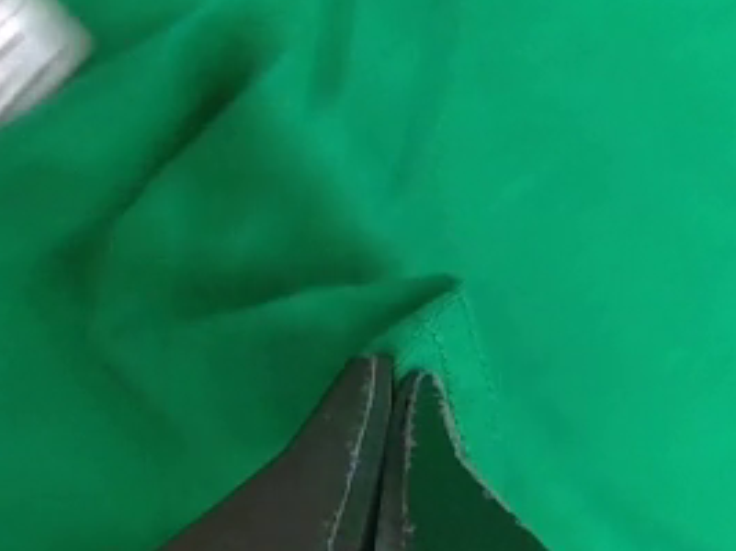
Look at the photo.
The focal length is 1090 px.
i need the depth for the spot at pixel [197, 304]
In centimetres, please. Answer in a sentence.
From the viewpoint of this photo, the spot at pixel [197, 304] is 18.4 cm away.
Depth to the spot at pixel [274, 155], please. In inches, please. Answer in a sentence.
The spot at pixel [274, 155] has a depth from the camera of 7.0 in.
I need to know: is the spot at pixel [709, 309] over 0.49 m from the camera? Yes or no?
No
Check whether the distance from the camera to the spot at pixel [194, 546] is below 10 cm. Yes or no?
Yes
